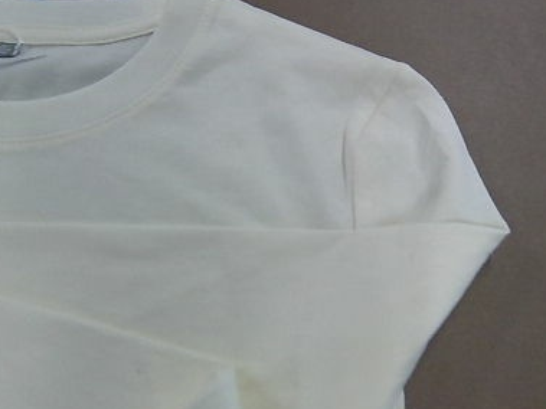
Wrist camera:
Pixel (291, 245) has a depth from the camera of 0.328m.
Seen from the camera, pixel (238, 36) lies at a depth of 0.362m.
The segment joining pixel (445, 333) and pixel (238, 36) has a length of 0.189m.
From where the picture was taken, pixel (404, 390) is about 0.309m away.
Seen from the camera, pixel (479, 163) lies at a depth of 0.339m.
